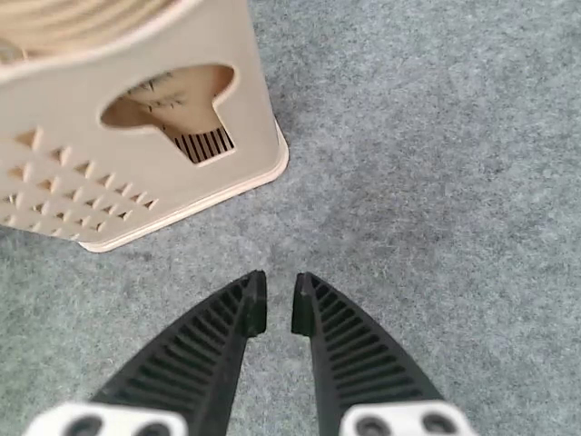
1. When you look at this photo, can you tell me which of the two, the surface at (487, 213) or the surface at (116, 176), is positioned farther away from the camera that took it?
The surface at (487, 213)
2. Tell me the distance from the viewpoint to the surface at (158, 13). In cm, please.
Approximately 12.8 cm
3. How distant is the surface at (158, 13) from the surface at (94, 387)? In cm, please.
Approximately 20.5 cm
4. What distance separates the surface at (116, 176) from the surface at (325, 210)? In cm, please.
Approximately 11.6 cm
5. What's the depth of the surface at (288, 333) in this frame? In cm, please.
Approximately 23.0 cm
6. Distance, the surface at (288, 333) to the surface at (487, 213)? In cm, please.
Approximately 13.3 cm
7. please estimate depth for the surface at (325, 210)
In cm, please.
Approximately 24.8 cm
